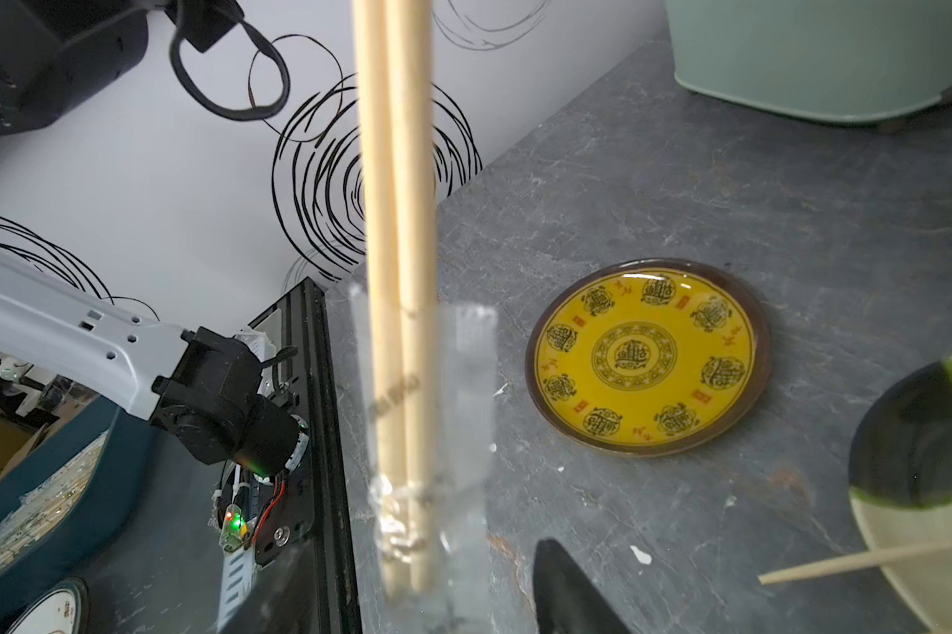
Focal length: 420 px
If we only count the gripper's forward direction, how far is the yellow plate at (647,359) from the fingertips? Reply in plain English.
Projected onto the approach axis, the distance from the fingertips to the yellow plate at (647,359) comes to 0.188 m.
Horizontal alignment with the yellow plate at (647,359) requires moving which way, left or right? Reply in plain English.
Relative to the gripper, the yellow plate at (647,359) is on the right.
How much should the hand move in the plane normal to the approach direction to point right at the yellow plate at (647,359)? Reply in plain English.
Aligning the claw with the yellow plate at (647,359) in the end effector's frame takes 0.155 m right and 0.063 m down.
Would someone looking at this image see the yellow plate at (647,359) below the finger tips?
No.
